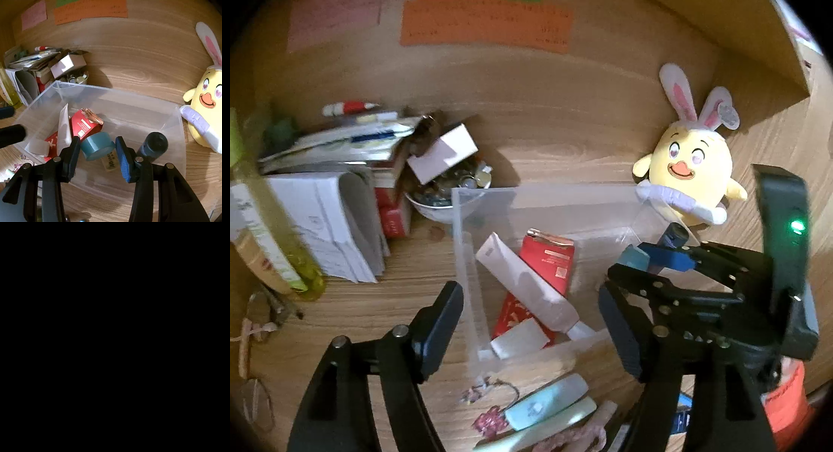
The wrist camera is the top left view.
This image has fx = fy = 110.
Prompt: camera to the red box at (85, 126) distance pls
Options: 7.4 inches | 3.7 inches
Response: 7.4 inches

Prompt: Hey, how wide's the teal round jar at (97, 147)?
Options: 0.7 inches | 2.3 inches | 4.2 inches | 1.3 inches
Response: 1.3 inches

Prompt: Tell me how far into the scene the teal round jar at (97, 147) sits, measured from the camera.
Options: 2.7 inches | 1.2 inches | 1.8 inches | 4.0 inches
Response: 4.0 inches

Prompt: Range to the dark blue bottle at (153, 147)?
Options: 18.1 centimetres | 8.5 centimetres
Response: 8.5 centimetres

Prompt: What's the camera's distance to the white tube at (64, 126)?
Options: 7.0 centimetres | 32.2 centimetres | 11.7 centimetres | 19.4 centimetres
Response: 19.4 centimetres

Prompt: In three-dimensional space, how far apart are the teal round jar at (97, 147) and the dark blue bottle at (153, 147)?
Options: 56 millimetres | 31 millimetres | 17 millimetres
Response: 56 millimetres

